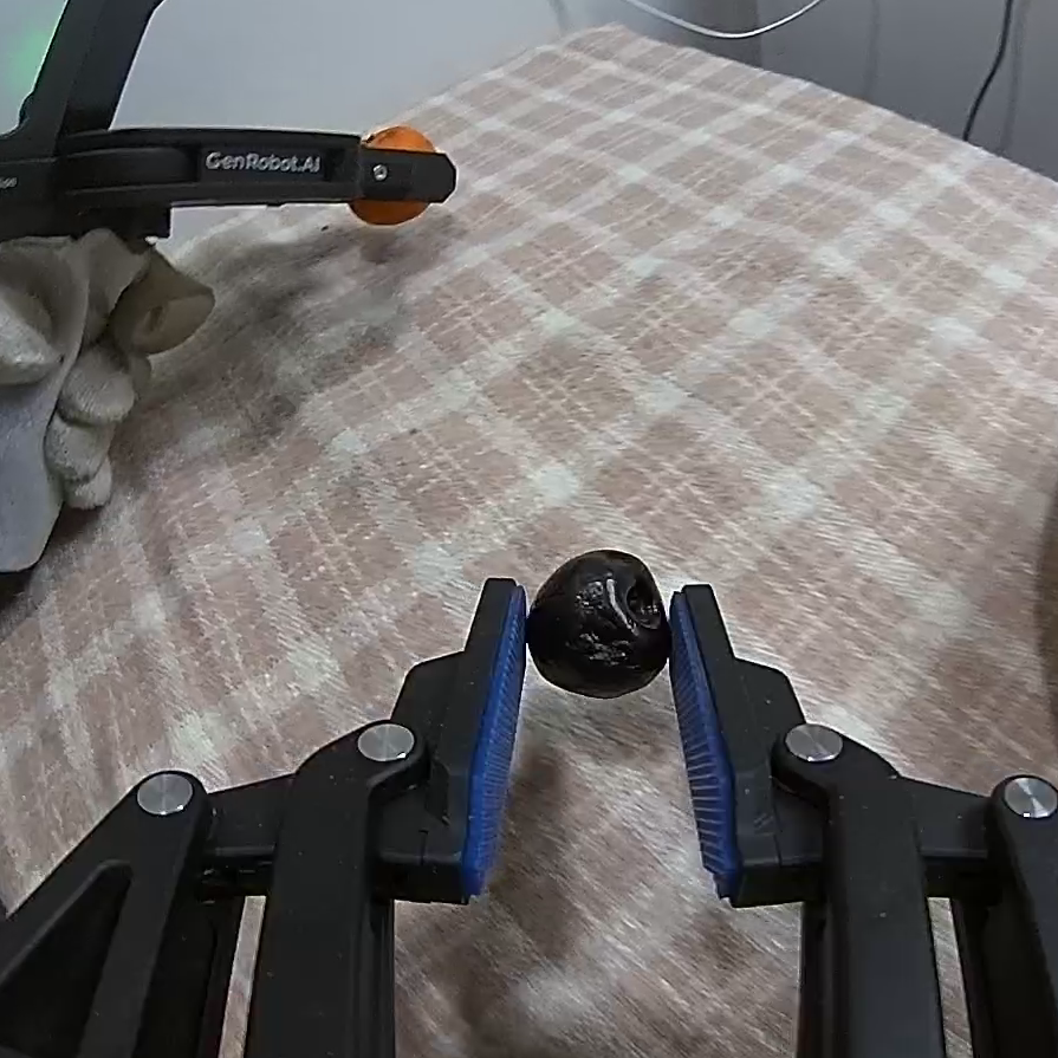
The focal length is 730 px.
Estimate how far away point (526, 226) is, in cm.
27.0
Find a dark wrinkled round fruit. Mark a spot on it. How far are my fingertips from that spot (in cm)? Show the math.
Where the fingertips would meet: pixel (595, 622), depth: about 12.9 cm
Dark wrinkled round fruit: pixel (594, 631), depth: about 11.5 cm
Ahead = object depth - fingertip depth = 11.5 - 12.9 = -1.4 cm
Right of the fingertips: about 0.0 cm
Down from the fingertips: about -0.2 cm
Distance = sqrt(ahead^2 + right^2 + down^2) = sqrt((-1.4)^2 + 0.0^2 + (-0.2)^2) = 1.4 cm
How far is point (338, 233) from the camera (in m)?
0.294
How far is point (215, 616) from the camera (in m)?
0.173
